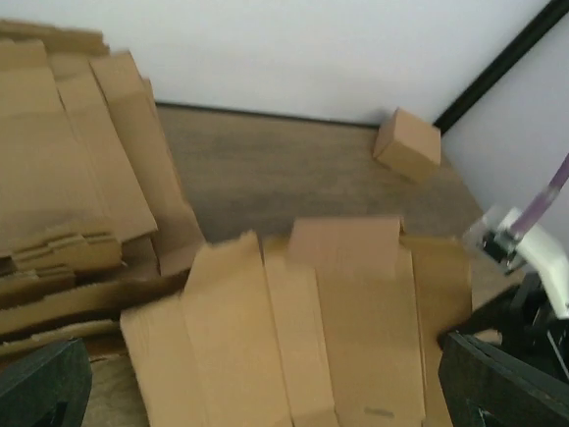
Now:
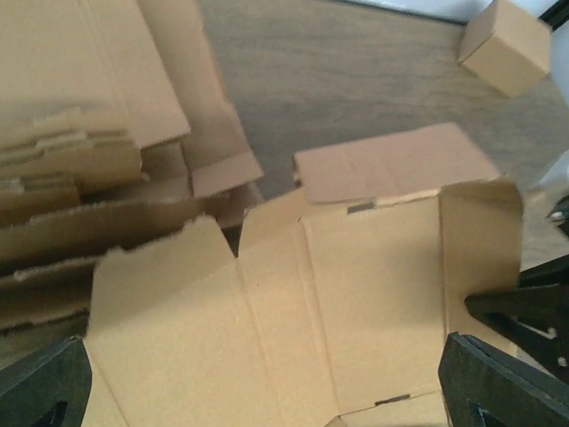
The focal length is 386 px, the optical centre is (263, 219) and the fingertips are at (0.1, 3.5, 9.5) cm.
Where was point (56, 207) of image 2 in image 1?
[62, 288]
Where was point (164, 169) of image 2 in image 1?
[138, 257]
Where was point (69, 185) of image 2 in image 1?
[69, 272]
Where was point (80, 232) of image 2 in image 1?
[79, 305]
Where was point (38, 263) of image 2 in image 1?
[48, 328]
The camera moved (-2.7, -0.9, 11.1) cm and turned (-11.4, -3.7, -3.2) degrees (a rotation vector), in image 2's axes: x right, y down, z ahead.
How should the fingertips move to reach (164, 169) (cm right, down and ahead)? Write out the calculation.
Same point in image 1: (138, 257)
Lens distortion: small
Corrected for the turn = (138, 257) rotated by (11.4, 3.7, 3.2) degrees = (165, 174)
Disparity in y = 174 - 169 = 5 px, too small to triangulate
Estimated depth ~ 33.3 cm
Right of the camera = (x - centre x) * depth / focal length = (164 - 263) * 33.3 / 386 = -8.5 cm
Down from the camera = (y - centre y) * depth / focal length = (169 - 219) * 33.3 / 386 = -4.3 cm
From the fingertips = (right, down, depth) - fingertips = (-8.5, -4.3, 33.3) - (0.1, 3.5, 9.5) = (-8.6, -7.8, 23.8) cm
Between the fingers? no
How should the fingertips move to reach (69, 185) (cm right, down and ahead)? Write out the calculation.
Same point in image 1: (69, 272)
Lens distortion: small
Corrected for the turn = (69, 272) rotated by (11.4, 3.7, 3.2) degrees = (100, 185)
Disparity in x = 100 - 69 = 31 px
Pixels from centre = 100 - 263 = -163 px
Depth = (focal length * move right - pixels from centre * move ahead) / disparity = (386 * (-2.7) - (-163) * 11.1) / 31 = (-1042.2 - (-1809.3)) / 31 = 767.1 / 31 = 24.7 cm
Right of the camera = (x - centre x) * depth / focal length = (69 - 263) * 24.7 / 386 = -12.4 cm
Down from the camera = (y - centre y) * depth / focal length = (185 - 219) * 24.7 / 386 = -2.2 cm
From the fingertips = (right, down, depth) - fingertips = (-12.4, -2.2, 24.7) - (0.1, 3.5, 9.5) = (-12.5, -5.7, 15.2) cm
Between the fingers? no
